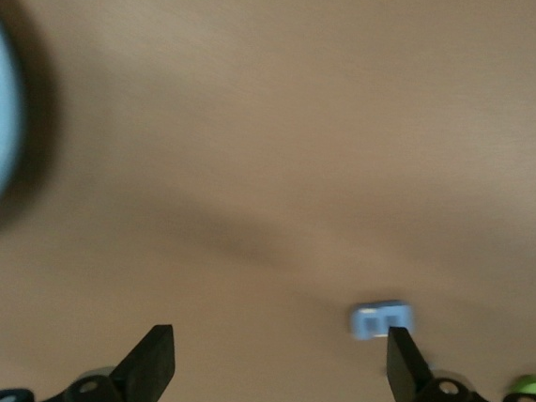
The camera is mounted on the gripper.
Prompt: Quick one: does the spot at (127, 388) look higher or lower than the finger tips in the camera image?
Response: lower

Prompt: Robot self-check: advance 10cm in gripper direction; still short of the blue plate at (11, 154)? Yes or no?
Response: no

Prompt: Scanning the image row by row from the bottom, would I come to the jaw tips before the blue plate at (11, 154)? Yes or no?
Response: yes

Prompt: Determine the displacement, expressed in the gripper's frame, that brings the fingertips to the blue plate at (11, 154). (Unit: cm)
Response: left: 16.3cm, up: 9.0cm and forward: 5.8cm

